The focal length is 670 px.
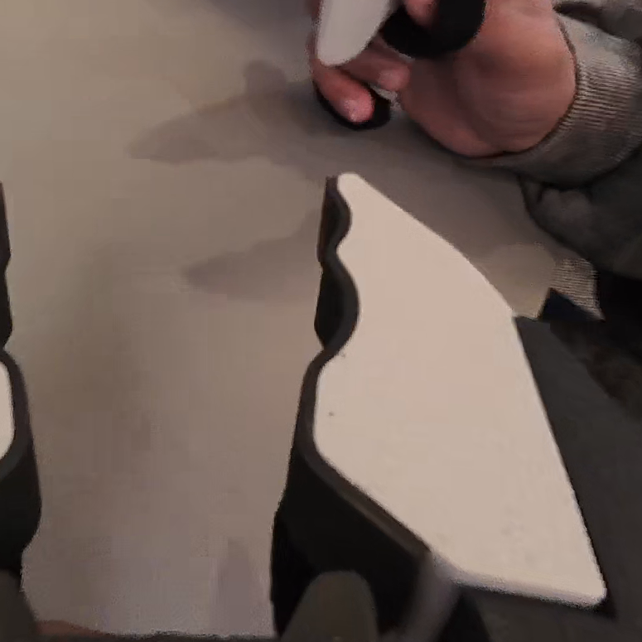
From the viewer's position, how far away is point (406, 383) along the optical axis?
3.38 inches

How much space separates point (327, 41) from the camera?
0.22 metres

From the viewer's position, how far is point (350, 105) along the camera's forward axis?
298 mm

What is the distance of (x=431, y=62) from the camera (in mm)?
302

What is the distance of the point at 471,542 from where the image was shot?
0.234 feet
